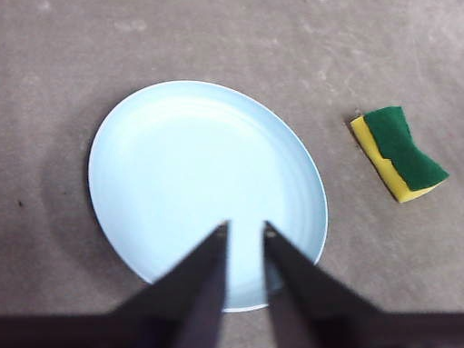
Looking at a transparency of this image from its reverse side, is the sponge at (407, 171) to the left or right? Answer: Left
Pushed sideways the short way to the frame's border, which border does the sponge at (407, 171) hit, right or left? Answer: Right
